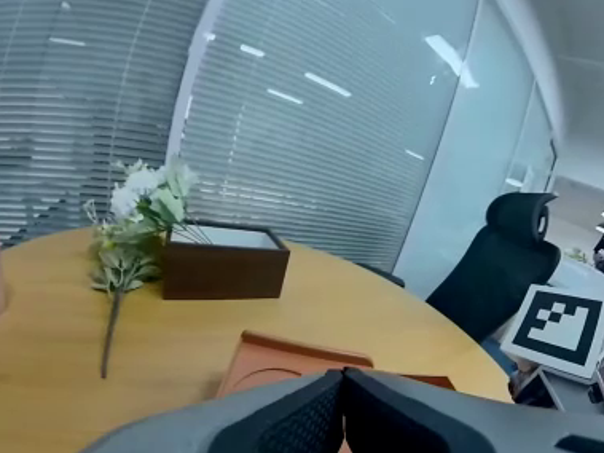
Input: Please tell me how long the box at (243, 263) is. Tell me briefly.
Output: Estimated 7.7 in.
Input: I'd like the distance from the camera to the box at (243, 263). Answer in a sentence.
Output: It's roughly 14.6 in from the lens.
